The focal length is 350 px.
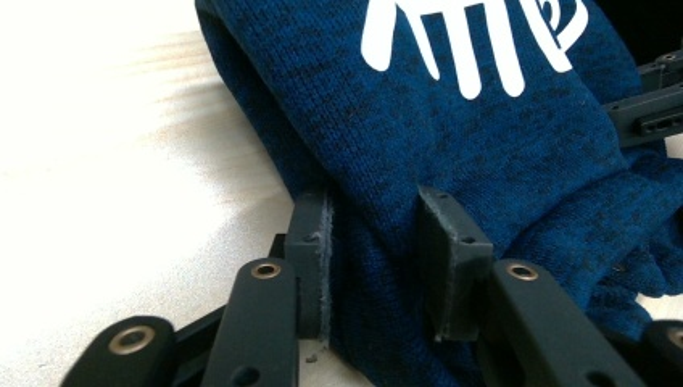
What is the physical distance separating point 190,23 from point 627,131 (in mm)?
205

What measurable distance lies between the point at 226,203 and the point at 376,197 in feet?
0.16

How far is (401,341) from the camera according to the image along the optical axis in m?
0.09

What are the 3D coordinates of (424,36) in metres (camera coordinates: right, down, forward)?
(0.032, -0.061, 0.134)

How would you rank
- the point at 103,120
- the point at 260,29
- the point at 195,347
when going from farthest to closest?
the point at 103,120 → the point at 260,29 → the point at 195,347

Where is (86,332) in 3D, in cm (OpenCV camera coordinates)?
(-6.2, 3.4, 8.4)

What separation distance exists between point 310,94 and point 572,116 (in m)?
0.14

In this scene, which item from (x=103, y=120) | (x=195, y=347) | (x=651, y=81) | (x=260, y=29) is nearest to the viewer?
(x=195, y=347)

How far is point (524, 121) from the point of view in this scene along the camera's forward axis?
16.4cm

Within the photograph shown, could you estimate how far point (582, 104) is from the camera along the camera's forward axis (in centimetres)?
16.1

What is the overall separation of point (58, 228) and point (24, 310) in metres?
0.02

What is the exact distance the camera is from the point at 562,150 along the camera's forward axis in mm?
168

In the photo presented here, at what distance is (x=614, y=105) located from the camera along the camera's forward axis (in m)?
0.17

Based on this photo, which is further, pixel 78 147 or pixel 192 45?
pixel 192 45

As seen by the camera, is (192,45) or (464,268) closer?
(464,268)

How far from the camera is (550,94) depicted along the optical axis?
0.538 ft

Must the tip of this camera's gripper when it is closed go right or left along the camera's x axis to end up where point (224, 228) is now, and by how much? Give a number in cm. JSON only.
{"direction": "left", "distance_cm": 4.5}

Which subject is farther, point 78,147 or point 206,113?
point 206,113

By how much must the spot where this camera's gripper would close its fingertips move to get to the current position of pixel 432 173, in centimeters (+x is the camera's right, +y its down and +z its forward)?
(2.2, -1.5, 0.9)

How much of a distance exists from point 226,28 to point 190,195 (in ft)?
0.16

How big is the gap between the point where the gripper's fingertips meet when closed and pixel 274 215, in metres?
0.03

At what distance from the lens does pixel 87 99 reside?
0.353 ft

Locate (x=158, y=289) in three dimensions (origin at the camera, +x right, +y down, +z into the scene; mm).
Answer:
(-49, 26, 94)

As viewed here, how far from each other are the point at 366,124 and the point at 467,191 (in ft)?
0.23

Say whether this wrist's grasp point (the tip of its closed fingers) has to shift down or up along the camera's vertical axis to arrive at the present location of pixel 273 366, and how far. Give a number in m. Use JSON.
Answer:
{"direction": "down", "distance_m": 0.017}

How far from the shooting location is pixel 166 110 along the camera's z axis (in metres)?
0.12

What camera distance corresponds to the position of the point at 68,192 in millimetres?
95
